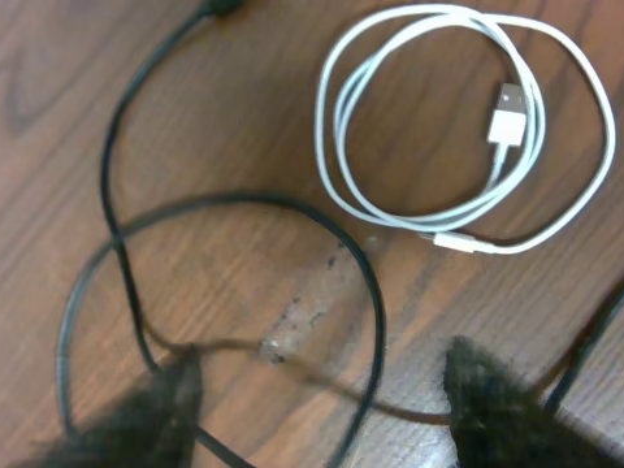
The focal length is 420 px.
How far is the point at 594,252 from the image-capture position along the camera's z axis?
172 mm

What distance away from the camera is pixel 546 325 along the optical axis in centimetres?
17.6

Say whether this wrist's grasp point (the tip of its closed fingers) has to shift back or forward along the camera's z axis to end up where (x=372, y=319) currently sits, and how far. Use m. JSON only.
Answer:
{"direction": "forward", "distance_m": 0.101}

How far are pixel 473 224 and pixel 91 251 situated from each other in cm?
20.5

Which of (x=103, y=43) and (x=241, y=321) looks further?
(x=103, y=43)

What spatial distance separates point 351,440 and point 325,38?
194 mm

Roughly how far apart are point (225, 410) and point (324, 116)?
0.510 feet

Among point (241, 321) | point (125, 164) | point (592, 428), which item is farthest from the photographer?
point (125, 164)

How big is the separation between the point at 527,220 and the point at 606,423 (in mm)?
88

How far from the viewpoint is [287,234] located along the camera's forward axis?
209 millimetres

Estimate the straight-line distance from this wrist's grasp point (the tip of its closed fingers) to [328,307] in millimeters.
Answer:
107

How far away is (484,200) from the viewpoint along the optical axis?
0.182 m

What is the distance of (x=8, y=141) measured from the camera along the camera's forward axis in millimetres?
261

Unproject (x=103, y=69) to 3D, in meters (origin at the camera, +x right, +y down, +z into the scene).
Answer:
(-0.121, -0.095, 0.244)

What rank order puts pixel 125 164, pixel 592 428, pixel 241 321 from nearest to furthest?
pixel 592 428 < pixel 241 321 < pixel 125 164

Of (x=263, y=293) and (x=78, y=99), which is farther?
(x=78, y=99)

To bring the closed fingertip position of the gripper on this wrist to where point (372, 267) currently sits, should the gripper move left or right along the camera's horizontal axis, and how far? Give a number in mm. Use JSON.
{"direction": "right", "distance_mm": 27}

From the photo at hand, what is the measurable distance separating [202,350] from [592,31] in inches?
9.16

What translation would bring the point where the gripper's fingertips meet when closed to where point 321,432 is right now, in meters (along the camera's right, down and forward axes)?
(0.004, 0.060, 0.105)

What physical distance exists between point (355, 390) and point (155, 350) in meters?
0.109

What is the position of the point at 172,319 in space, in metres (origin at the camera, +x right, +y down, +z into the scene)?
(-0.074, 0.045, 0.225)

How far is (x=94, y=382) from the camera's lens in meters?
0.236

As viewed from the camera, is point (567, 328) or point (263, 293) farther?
point (263, 293)

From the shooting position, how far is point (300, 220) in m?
0.207

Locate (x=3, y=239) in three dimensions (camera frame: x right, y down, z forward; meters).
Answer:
(-0.190, 0.004, 0.259)

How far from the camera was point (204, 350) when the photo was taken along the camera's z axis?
21.8 centimetres

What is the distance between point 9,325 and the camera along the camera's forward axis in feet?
0.835
